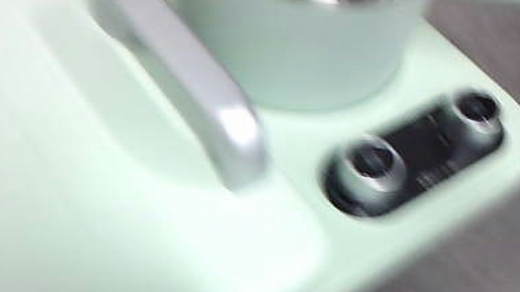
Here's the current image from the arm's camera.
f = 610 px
How far apart are the mint-green hinged griddle plate at 88,283 and the knob at 371,169 in real space, point to point (centimeters)? A rough figure will do.
15 cm

Tell me the width of the knob at 371,169 in the real world. Answer in centimeters. A rough figure will do.
4 cm

Please identify which of the mint-green hinged griddle plate and the knob at 371,169 is nearest the camera.
the mint-green hinged griddle plate

